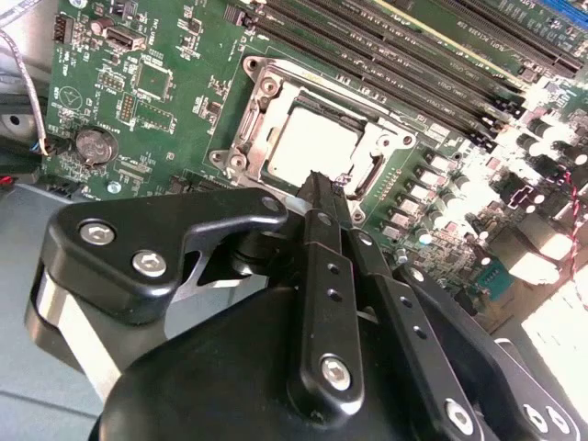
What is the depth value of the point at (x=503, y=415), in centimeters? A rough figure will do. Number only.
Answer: 8
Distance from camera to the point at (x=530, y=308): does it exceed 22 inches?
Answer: No
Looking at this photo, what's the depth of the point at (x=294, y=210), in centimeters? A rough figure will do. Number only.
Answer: 13
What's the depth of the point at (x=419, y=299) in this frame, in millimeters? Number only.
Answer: 108
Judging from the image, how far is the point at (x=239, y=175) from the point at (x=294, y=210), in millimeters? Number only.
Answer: 98
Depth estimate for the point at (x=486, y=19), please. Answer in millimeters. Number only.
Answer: 165
